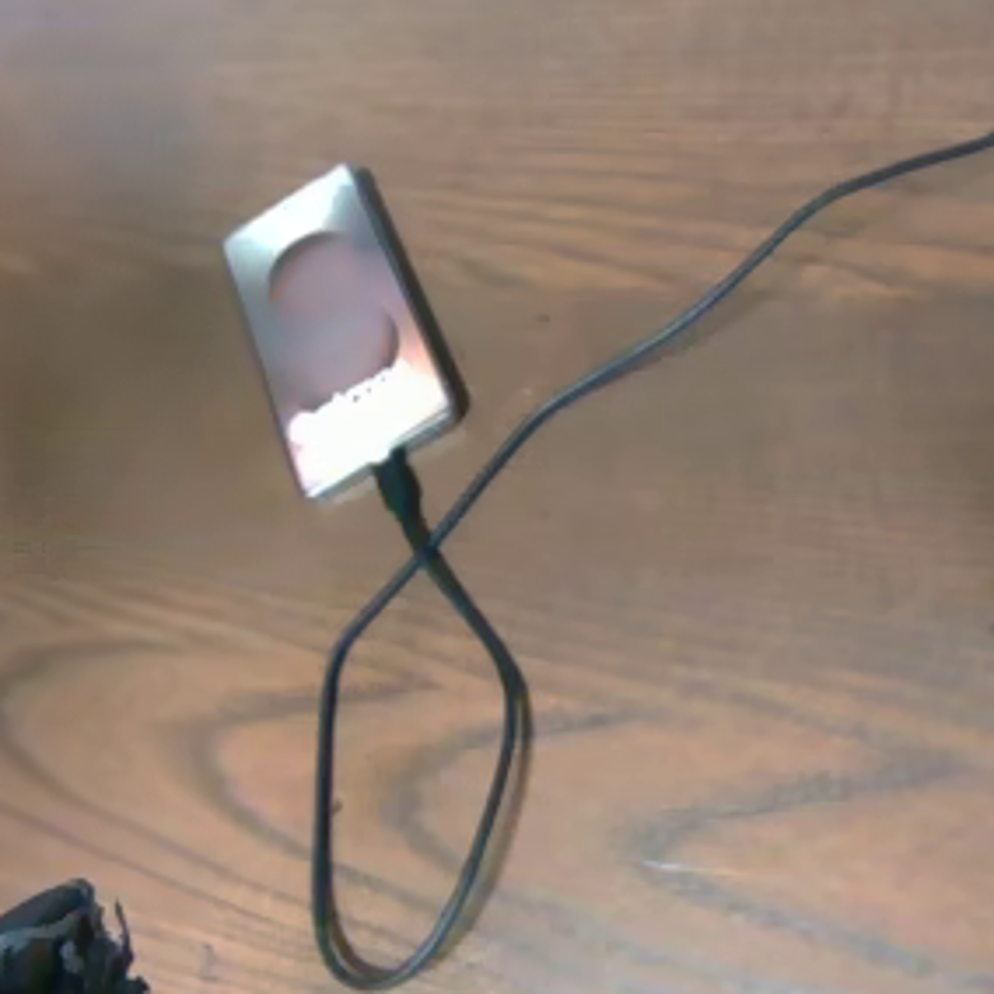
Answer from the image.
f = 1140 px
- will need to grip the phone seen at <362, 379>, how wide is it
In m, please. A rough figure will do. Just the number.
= 0.08
